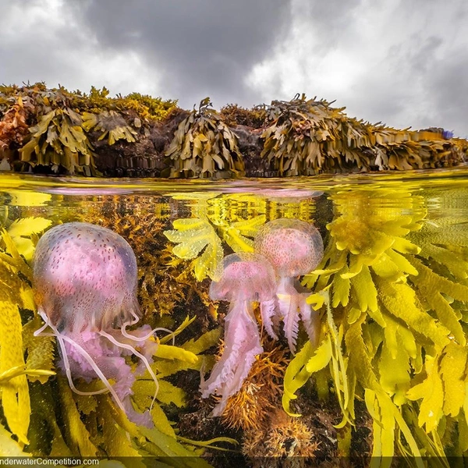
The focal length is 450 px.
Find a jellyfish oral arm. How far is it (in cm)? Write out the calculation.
Position in the image: (234, 355)
Endpoints: (214, 415), (250, 303)
Span in pixels = sqrt((250 - 214)^2 + (415 - 303)^2) = 118 px
Actual span: about 9.1 cm
Distance from the camera = focal length * actual span / span in pixels = 450 * 9.1 / 118 = 34.7 cm
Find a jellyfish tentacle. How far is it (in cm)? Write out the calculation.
Position in the image: (88, 359)
Endpoints: (42, 317), (124, 412)
Span in pixels = sqrt((124 - 42)^2 + (412 - 317)^2) = 125 px
Actual span: about 8.8 cm
Distance from the camera = focal length * actual span / span in pixels = 450 * 8.8 / 125 = 31.7 cm
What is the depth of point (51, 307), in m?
0.32
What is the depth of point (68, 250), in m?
0.32
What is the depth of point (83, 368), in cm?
31.6
